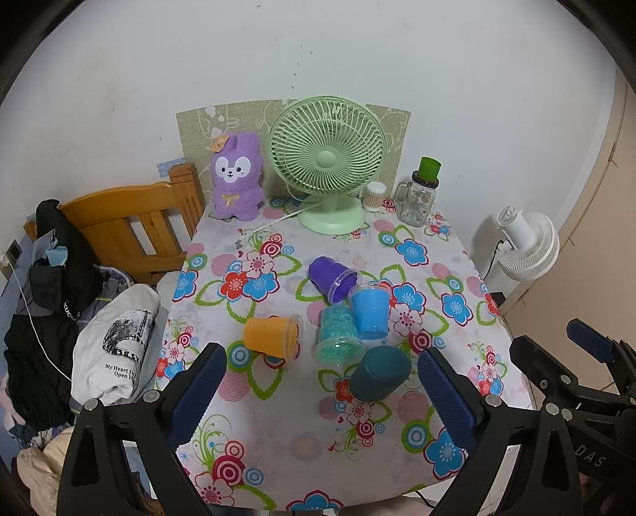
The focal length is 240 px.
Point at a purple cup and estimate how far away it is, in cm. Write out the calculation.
Pixel: (332, 277)
Edges: (318, 290), (345, 266)
Size in pixels = sqrt((345 - 318)^2 + (290 - 266)^2) = 36 px
Physical size: about 6.8 cm
Depth = focal length * physical size / size in pixels = 240 * 6.8 / 36 = 45.3 cm
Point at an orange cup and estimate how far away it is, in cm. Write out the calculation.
Pixel: (272, 336)
Edges: (272, 316), (272, 357)
Size in pixels = 357 - 316 = 41 px
Physical size: about 6.2 cm
Depth = focal length * physical size / size in pixels = 240 * 6.2 / 41 = 36.3 cm
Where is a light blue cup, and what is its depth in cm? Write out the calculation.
Pixel: (371, 312)
Edges: (368, 339), (369, 285)
Size in pixels = sqrt((369 - 368)^2 + (339 - 285)^2) = 54 px
Physical size: about 9.0 cm
Depth = focal length * physical size / size in pixels = 240 * 9.0 / 54 = 40.0 cm
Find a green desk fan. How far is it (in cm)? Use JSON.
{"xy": [327, 159], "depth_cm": 39.1}
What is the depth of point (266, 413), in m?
0.324
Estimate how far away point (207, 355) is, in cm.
9.5
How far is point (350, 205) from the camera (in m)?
0.633
